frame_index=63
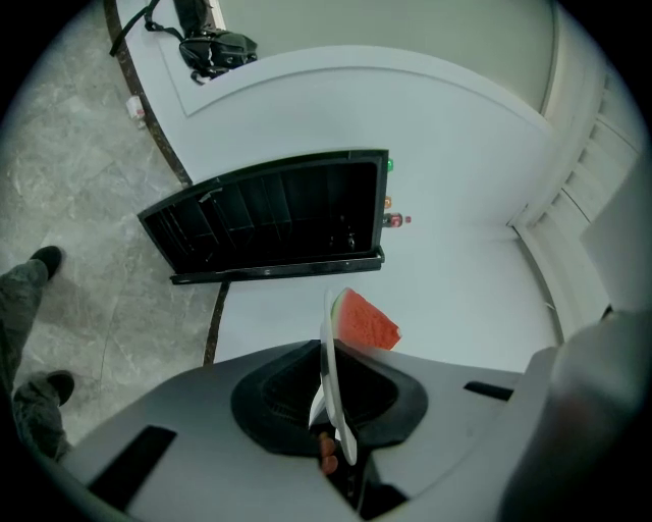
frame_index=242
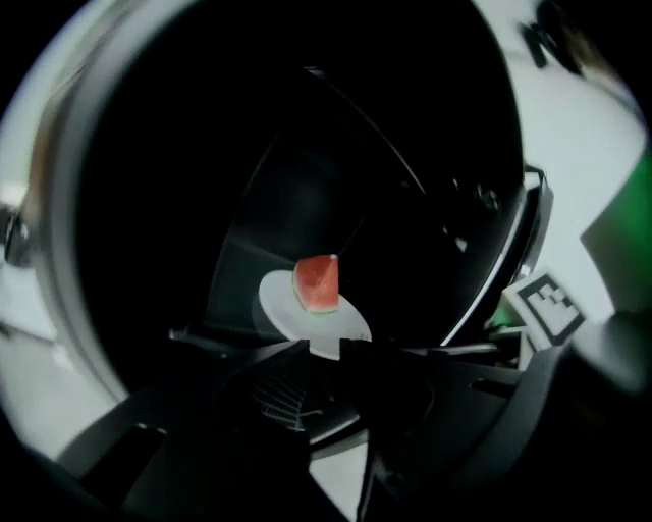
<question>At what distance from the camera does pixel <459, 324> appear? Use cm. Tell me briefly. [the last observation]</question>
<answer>18.0 centimetres from the camera.</answer>
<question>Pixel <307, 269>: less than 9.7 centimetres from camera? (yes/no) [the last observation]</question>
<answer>no</answer>
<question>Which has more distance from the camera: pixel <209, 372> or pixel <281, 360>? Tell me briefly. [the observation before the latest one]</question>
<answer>Probably pixel <281, 360>.</answer>
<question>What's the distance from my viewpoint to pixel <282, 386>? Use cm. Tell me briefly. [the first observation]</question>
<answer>About 6.3 centimetres from the camera.</answer>
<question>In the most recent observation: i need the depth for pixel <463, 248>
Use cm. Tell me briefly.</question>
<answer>20.5 centimetres or so.</answer>
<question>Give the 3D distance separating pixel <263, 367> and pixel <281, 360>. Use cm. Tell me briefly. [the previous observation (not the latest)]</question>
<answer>approx 1.2 centimetres</answer>
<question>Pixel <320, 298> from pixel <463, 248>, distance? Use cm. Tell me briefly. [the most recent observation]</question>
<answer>Around 24.2 centimetres, point to point.</answer>
